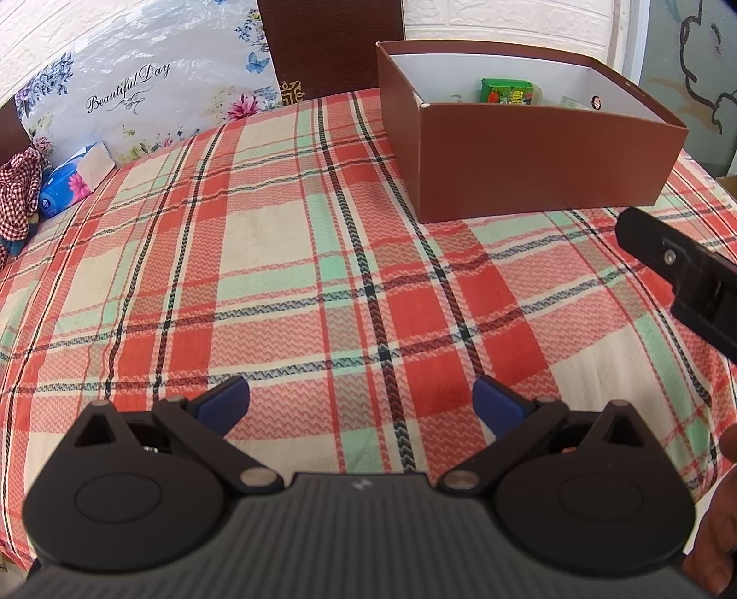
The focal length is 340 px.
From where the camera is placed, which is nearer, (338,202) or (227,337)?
(227,337)

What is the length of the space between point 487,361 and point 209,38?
0.547m

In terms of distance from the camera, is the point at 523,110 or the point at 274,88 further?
the point at 274,88

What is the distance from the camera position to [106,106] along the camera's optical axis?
387mm

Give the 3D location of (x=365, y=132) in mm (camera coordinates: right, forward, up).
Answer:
(7, 376, 195)

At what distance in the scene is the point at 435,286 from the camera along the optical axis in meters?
0.228

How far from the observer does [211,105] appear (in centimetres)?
45.3

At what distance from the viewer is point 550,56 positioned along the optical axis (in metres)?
0.294

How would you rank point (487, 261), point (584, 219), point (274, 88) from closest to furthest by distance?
point (487, 261) → point (584, 219) → point (274, 88)

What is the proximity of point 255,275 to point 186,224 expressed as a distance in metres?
0.124

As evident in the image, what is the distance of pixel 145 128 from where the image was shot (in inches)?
17.55

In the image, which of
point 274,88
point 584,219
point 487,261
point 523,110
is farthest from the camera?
point 274,88

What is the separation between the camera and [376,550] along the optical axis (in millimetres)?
43

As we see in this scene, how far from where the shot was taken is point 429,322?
0.211 metres

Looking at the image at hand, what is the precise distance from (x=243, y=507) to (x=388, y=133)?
0.371 meters

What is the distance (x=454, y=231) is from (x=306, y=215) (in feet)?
0.416

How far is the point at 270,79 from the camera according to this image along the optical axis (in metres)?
0.444

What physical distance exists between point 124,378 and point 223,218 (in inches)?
6.89

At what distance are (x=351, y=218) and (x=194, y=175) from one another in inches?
9.02

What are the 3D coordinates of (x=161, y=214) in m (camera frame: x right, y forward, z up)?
(-0.219, 0.328, 0.092)

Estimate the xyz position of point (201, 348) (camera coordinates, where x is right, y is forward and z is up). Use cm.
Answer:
(-10.8, 21.6, -3.4)

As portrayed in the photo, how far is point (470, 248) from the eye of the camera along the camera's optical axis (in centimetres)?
24.8

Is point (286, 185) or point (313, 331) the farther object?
point (286, 185)
